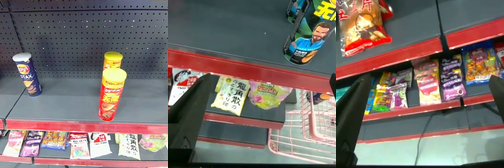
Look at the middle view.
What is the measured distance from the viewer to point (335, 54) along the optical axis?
1.147 ft

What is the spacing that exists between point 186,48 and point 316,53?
0.28 metres

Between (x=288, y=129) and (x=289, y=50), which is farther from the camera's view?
(x=288, y=129)

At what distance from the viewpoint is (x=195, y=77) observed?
694mm

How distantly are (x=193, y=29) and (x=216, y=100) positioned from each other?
0.40 meters

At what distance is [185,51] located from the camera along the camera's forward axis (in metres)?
0.31

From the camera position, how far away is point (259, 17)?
0.38 metres

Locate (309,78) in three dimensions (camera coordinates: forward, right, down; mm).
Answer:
(325, 123, -11)

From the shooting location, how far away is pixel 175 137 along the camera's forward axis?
7.2cm

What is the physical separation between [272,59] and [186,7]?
0.785 ft

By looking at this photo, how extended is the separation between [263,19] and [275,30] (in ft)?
0.15

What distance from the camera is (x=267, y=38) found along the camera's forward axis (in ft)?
1.15

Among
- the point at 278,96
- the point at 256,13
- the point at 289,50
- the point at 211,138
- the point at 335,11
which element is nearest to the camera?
the point at 335,11

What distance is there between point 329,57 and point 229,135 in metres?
0.86

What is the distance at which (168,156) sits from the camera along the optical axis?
63mm

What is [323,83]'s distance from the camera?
0.33 meters

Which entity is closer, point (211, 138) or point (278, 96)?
point (278, 96)

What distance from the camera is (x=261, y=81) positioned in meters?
0.34

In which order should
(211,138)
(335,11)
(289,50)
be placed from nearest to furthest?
1. (335,11)
2. (289,50)
3. (211,138)

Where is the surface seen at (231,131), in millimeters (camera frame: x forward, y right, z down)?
(1040, -140, 323)

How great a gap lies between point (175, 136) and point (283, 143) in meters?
1.13

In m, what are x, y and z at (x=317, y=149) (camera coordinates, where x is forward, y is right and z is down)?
(1.156, 0.499, 0.498)

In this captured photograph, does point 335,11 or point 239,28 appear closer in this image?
point 335,11
